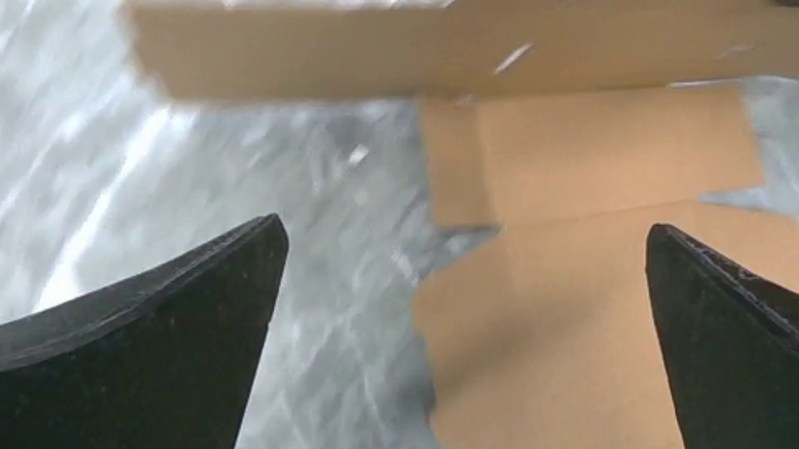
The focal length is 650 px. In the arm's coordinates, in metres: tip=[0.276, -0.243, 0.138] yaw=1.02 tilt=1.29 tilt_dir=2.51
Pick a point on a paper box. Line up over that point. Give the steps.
Paper box: at (562, 142)
Spot straight below the gripper: (393, 316)
Gap right in the picture ≈ 0.071 m
Gap up in the picture ≈ 0.081 m
Picture right, in the arm's axes = (cos(yaw), sin(yaw)) = (cos(1.02), sin(1.02)) = (0.523, 0.852)
Picture up, in the arm's axes = (-sin(yaw), cos(yaw)) = (-0.852, 0.523)
Move = gap right * picture right + gap up * picture up = 0.071 * (0.523, 0.852) + 0.081 * (-0.852, 0.523) = (-0.032, 0.103) m
Goal = tip + move = (0.276, -0.243) + (-0.032, 0.103) = (0.244, -0.140) m
Length of the move = sqrt((-0.032)^2 + 0.103^2) = 0.108 m
Lined up already (within 0.02 m)? 0.108 >= 0.02, so no
